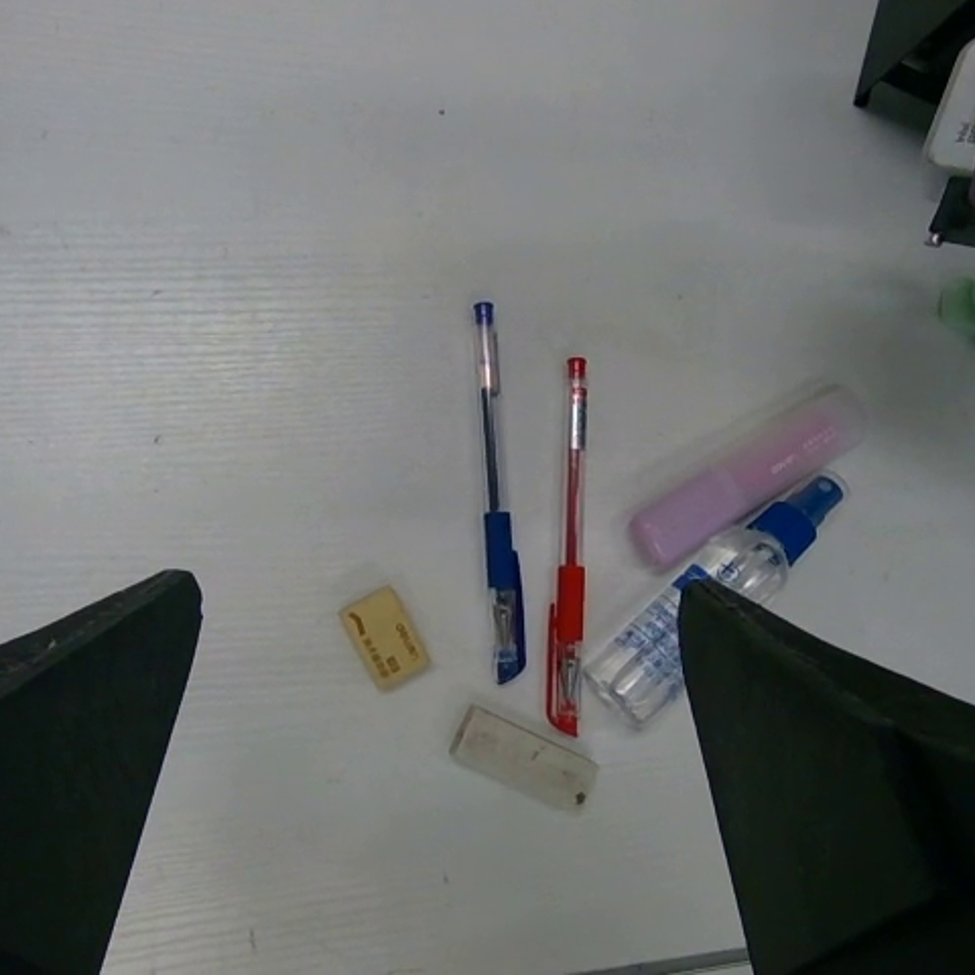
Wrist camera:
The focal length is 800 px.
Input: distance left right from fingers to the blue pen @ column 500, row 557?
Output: Right 19 millimetres.
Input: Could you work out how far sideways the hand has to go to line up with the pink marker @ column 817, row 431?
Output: Right 151 millimetres.
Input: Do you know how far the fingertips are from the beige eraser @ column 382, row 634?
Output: 143 millimetres.
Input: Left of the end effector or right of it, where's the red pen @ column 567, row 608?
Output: Right.
